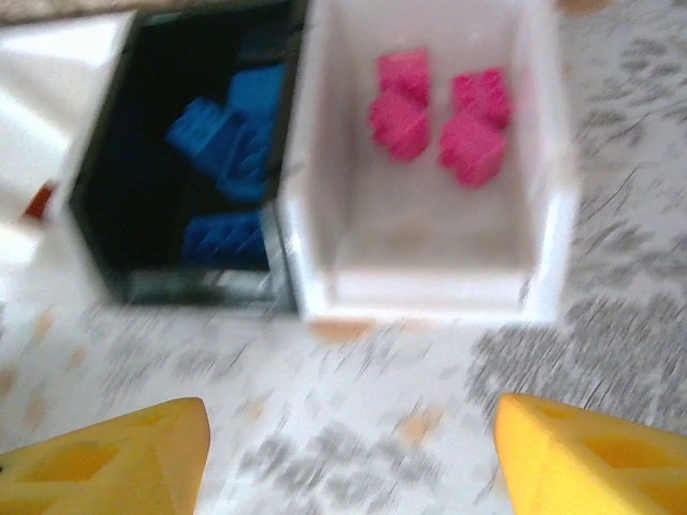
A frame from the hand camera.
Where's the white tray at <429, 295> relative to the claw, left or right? right
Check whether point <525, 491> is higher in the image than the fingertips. no
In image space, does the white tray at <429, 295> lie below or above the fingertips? above
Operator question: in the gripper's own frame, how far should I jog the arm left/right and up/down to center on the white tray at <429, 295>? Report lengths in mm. right by 39 mm / down by 28 mm
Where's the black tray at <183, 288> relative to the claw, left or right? left
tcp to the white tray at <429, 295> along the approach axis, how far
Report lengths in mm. 101 mm
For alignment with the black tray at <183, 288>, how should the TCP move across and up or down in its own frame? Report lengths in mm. left by 89 mm / down by 40 mm
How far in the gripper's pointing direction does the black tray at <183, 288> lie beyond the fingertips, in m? 0.131 m
